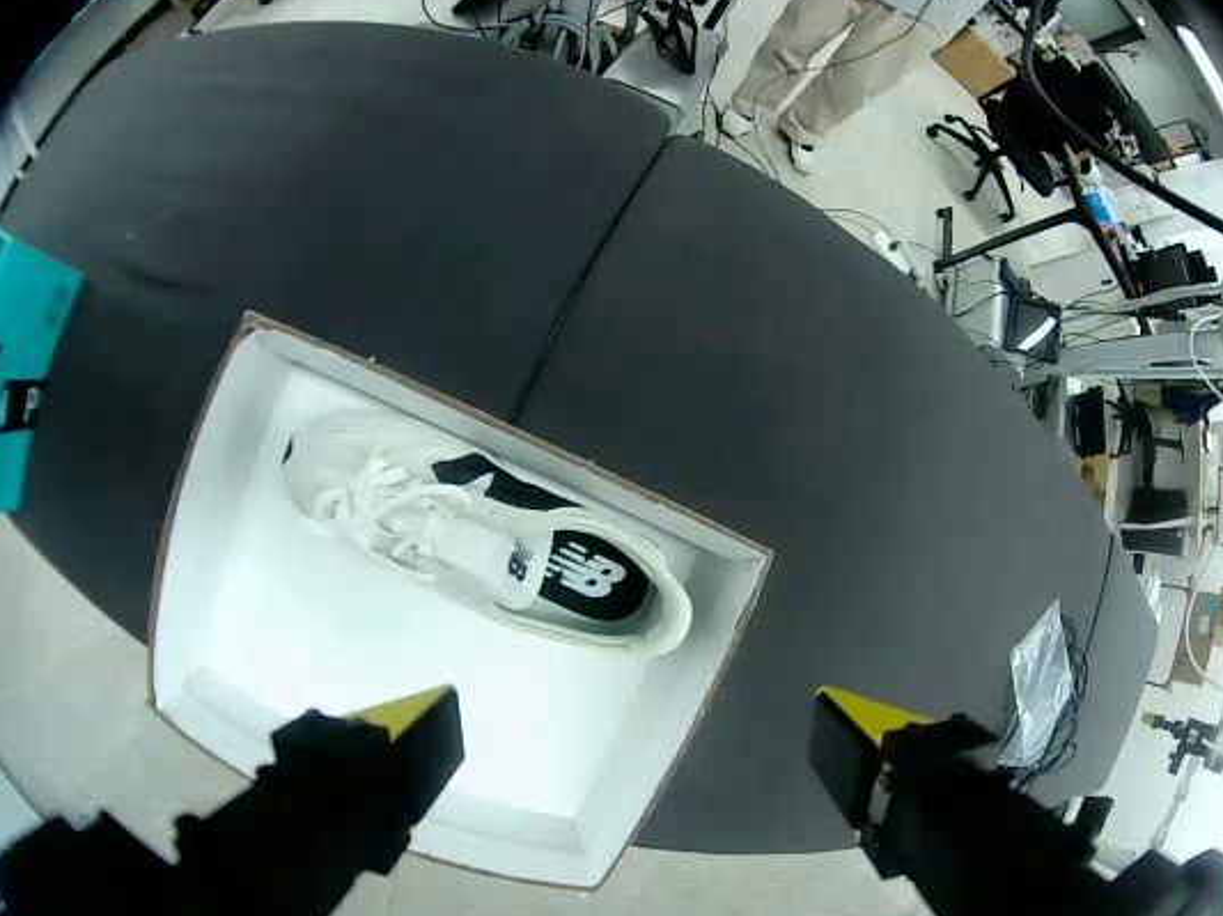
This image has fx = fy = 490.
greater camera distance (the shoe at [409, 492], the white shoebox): white shoebox
